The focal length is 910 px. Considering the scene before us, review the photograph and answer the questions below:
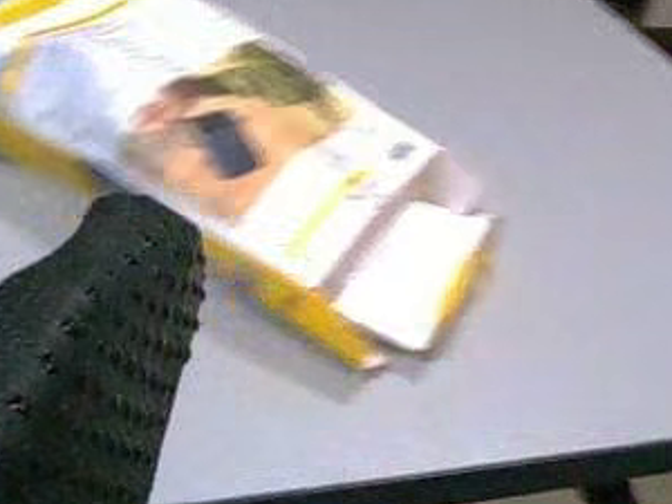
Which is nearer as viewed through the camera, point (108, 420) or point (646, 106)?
point (108, 420)

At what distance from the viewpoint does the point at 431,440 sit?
27.8 cm

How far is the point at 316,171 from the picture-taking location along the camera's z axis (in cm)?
32.3

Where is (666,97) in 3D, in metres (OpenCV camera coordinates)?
(0.206, -0.096, 0.539)

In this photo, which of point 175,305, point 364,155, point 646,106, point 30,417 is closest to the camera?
point 30,417

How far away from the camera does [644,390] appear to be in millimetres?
308

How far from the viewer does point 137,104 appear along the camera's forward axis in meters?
0.325

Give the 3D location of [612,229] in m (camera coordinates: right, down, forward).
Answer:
(0.124, -0.010, 0.394)

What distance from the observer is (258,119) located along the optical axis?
0.329 m

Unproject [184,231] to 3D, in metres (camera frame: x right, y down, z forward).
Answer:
(-0.015, -0.002, 0.097)

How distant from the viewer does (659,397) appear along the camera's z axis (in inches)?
12.04

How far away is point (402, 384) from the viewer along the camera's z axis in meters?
0.296

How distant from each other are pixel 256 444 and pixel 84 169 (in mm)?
136

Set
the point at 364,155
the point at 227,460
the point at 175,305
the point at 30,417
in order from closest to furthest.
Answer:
the point at 30,417 < the point at 175,305 < the point at 227,460 < the point at 364,155

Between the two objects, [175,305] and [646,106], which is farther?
[646,106]

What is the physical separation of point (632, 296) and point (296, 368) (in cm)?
14.4

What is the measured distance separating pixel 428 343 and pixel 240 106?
0.109m

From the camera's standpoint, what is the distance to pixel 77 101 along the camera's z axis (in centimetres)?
33.1

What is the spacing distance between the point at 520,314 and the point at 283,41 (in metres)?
0.253

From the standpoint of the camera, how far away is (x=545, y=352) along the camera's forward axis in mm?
318

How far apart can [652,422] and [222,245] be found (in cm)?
15.5

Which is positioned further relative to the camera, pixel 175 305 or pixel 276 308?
pixel 276 308

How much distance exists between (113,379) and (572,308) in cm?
28.3
